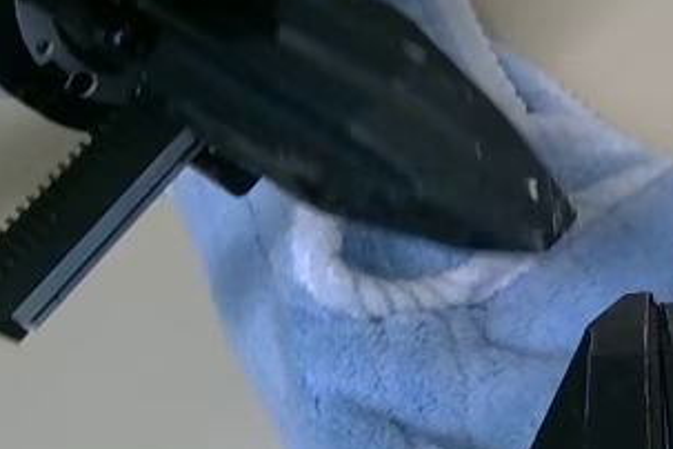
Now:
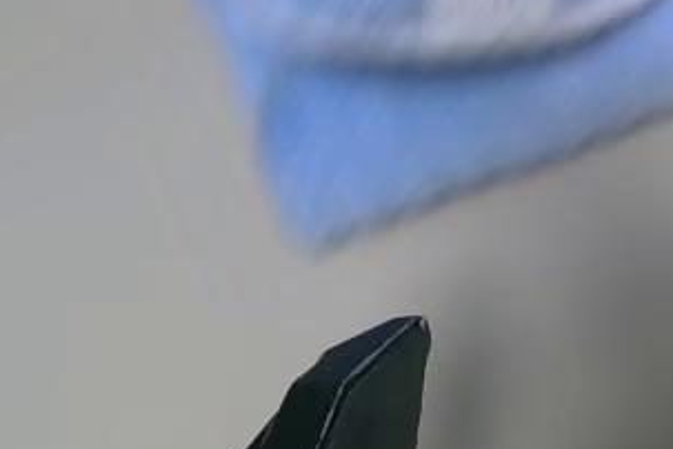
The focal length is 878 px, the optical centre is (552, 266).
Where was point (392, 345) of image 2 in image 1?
on the gripper
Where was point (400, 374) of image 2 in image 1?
on the gripper
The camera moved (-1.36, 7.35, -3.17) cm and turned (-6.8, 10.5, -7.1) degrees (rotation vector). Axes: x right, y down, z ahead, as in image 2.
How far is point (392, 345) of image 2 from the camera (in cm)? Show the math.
In image 1: it moves with the camera, so can't triangulate
Estimated depth ≈ 11.5 cm
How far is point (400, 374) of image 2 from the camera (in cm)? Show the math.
In image 1: it moves with the camera, so can't triangulate
Estimated depth ≈ 11.7 cm
